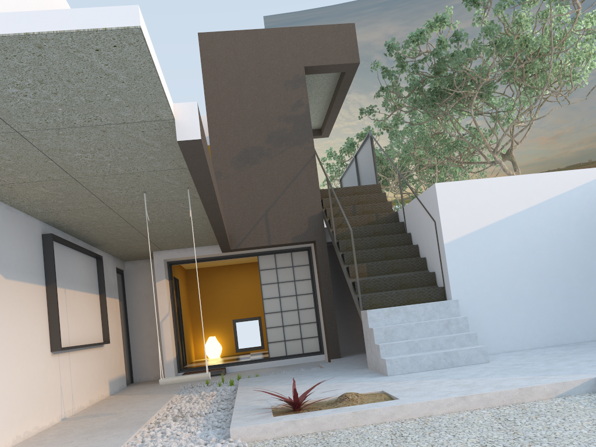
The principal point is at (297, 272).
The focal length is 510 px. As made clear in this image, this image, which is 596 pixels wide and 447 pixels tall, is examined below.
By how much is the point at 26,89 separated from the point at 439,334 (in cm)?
486

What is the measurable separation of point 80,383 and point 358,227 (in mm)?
4451

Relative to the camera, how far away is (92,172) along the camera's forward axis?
422 cm

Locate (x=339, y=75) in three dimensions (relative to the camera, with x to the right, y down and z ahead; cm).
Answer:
(78, -372, 975)

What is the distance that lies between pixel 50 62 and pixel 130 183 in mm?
2151

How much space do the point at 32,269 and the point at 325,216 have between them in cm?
459

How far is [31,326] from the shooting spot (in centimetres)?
509

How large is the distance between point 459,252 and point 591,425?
12.0 ft

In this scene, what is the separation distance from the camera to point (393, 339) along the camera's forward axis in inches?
236

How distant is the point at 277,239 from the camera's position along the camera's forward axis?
336 inches

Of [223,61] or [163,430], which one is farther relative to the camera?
[223,61]

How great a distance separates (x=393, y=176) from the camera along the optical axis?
1552 centimetres

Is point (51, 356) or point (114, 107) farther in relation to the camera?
point (51, 356)

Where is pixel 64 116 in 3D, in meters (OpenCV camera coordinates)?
(-1.42, -0.95, 3.13)

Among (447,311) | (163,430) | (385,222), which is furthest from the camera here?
(385,222)

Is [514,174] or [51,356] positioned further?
[514,174]

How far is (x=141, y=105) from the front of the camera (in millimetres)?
3097

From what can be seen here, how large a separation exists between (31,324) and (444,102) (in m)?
7.31

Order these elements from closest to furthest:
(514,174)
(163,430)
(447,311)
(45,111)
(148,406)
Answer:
1. (45,111)
2. (163,430)
3. (148,406)
4. (447,311)
5. (514,174)

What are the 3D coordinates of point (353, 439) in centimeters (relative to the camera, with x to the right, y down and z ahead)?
(37, 113, 346)

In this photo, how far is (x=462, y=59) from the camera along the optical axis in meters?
7.70

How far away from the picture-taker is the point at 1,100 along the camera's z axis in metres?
2.83

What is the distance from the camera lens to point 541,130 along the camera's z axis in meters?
19.2
